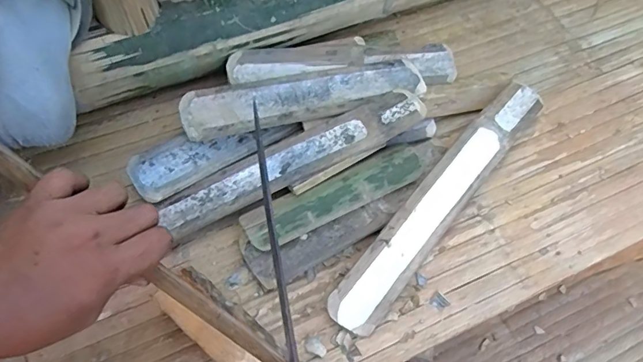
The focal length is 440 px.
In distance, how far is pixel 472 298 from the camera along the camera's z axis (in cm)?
50.4

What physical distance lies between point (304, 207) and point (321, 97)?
0.149 metres

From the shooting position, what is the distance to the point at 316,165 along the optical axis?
1.710 ft

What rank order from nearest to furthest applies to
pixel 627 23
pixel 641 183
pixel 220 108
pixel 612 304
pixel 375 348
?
1. pixel 375 348
2. pixel 220 108
3. pixel 641 183
4. pixel 627 23
5. pixel 612 304

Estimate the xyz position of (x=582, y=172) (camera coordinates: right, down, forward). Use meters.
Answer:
(0.352, -0.011, 0.591)

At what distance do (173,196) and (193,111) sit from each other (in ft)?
0.339

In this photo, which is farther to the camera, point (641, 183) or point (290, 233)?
point (641, 183)

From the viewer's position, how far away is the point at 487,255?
529 millimetres

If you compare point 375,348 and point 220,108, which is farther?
point 220,108

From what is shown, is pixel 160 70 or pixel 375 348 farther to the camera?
pixel 160 70

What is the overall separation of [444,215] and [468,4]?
390mm

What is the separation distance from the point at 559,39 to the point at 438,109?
0.902ft

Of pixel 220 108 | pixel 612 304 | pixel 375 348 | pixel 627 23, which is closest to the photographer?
pixel 375 348

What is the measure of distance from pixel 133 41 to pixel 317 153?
25.2 centimetres

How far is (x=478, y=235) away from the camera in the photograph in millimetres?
540

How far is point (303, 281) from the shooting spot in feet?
1.643

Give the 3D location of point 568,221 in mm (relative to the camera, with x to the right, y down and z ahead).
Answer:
(313, 51, 556)

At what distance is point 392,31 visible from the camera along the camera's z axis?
67.5cm

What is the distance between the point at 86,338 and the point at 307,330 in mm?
231

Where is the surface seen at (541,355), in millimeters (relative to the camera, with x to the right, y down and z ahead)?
(462, 366, 923)

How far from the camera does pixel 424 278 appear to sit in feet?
1.672

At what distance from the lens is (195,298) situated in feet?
1.037

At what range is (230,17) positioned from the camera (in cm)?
54.5
